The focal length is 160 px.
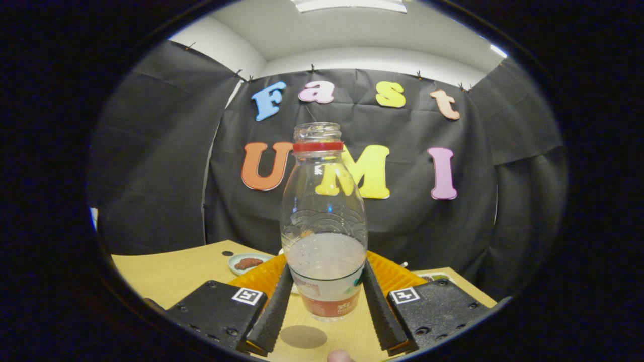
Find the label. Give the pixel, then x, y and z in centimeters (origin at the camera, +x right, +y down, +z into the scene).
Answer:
(329, 297), at (0.2, 9.7, 10.0)

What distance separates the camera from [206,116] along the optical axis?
897 millimetres

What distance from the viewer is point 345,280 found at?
9.9 cm

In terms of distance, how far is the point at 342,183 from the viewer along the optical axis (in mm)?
100

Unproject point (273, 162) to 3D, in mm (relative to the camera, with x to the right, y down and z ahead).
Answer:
(-298, -162, 880)

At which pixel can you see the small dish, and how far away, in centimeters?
(248, 262), 52.7 centimeters

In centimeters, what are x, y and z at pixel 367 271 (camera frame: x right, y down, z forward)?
(3.1, 7.3, 10.7)

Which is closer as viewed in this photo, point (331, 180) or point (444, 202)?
point (331, 180)

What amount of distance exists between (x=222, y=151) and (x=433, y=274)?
1427 mm

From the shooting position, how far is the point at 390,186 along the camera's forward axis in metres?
0.729

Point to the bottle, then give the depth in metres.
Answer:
(325, 220), 0.096 metres

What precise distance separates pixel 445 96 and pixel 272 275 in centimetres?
133.7

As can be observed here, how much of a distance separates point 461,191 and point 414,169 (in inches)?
12.02

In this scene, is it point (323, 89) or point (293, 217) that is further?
point (323, 89)

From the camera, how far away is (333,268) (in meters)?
0.096

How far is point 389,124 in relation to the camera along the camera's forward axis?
2.577 feet

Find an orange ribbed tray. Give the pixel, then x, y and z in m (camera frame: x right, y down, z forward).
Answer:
(398, 274), at (0.051, 0.071, 0.094)

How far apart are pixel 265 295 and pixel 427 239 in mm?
801

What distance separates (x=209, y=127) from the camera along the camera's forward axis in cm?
94.3

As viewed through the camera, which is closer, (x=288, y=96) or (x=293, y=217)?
(x=293, y=217)

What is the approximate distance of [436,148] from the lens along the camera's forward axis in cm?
70.5
